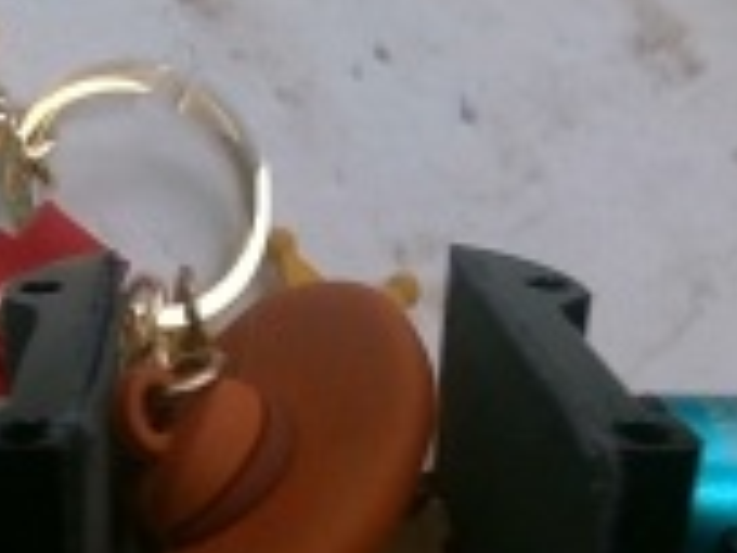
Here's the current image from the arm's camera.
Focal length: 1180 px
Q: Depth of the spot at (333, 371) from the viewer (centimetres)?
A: 9.5 cm.
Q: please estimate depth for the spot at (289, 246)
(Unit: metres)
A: 0.139 m.
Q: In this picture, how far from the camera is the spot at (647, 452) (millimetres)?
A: 73 mm.
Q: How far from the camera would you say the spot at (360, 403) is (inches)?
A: 3.6 in.
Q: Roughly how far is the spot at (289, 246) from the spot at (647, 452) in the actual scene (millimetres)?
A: 72 mm.
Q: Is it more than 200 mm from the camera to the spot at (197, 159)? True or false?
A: False.
